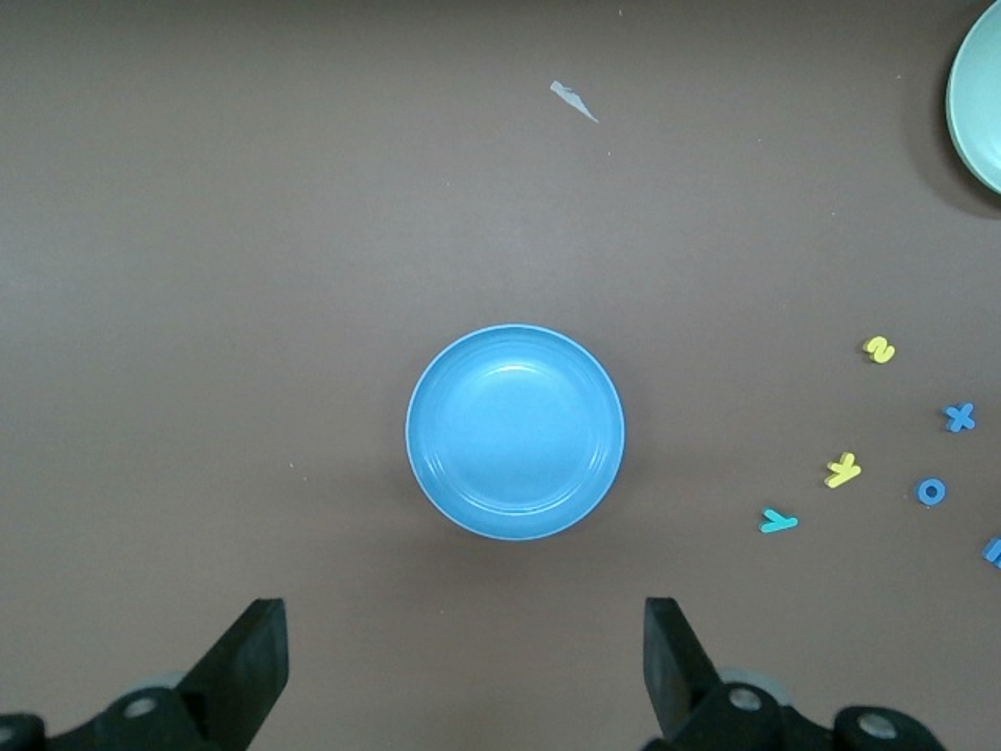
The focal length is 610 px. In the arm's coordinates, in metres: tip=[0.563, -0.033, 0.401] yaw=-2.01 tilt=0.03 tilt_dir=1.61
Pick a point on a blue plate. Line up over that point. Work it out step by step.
Blue plate: at (516, 426)
Spot straight below the gripper: (506, 405)
Offset right in the image ≈ 0.009 m
Offset up in the image ≈ -0.019 m
Image right, in the arm's axes = (cos(yaw), sin(yaw)) = (cos(-2.01), sin(-2.01)) = (-0.425, -0.905)
Image up, in the arm's axes = (-sin(yaw), cos(yaw)) = (0.905, -0.425)
Move = offset right × image right + offset up × image up = 0.009 × (-0.425, -0.905) + (-0.019) × (0.905, -0.425) = (-0.021, 0.000) m
Target = tip + move = (0.563, -0.033) + (-0.021, 0.000) = (0.542, -0.033) m
Length of the move = √((-0.021)² + 0.000²) = 0.021 m
Lined up before moving (within 0.02 m)? 0.021 ≥ 0.02, so no
